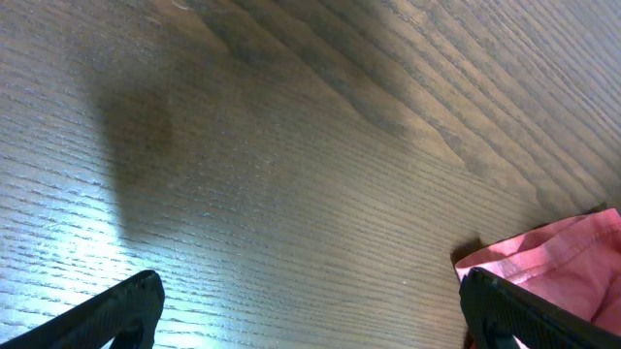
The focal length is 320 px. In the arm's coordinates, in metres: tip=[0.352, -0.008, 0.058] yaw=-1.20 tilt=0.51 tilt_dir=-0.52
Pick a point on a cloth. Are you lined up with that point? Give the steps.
Cloth: at (559, 260)
Where the gripper would land: (255, 221)
Error right in the image ~ 0.247 m
Error up in the image ~ -0.057 m
Image right, in the arm's axes = (cos(yaw), sin(yaw)) = (cos(-1.20), sin(-1.20)) = (0.362, -0.932)
Image up, in the arm's axes = (-sin(yaw), cos(yaw)) = (0.932, 0.362)
Move = error right * image right + error up * image up = 0.247 * (0.362, -0.932) + (-0.057) * (0.932, 0.362) = (0.036, -0.251) m
Target = tip + move = (0.352, -0.008) + (0.036, -0.251) = (0.388, -0.259) m
Distance to move = sqrt(0.036**2 + (-0.251)**2) = 0.254 m
Lined up (within 0.02 m)? 0.254 >= 0.02, so no
